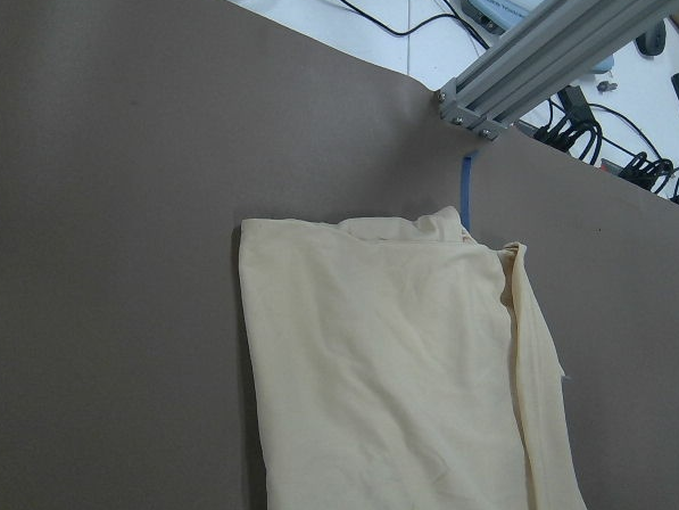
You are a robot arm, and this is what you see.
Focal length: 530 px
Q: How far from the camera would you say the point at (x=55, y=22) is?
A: 13.4 inches
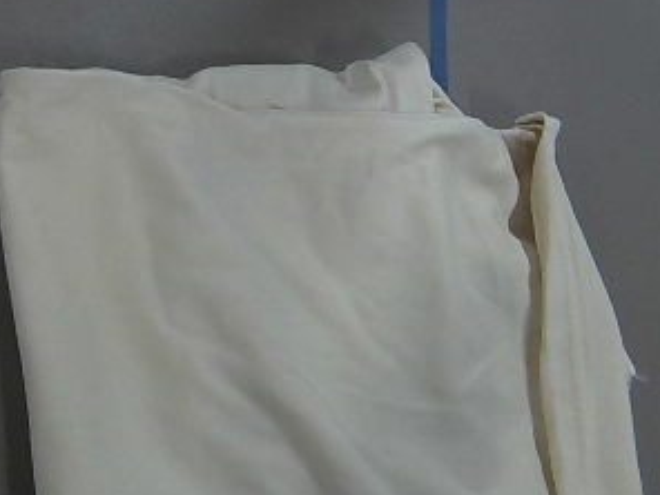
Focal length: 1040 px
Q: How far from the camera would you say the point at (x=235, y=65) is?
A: 15.9 inches
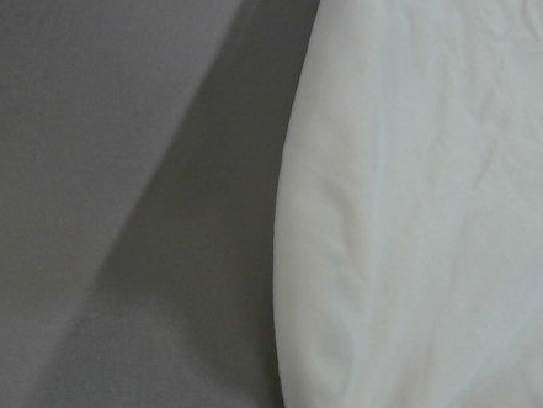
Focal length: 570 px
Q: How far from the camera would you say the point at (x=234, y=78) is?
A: 7.9 inches
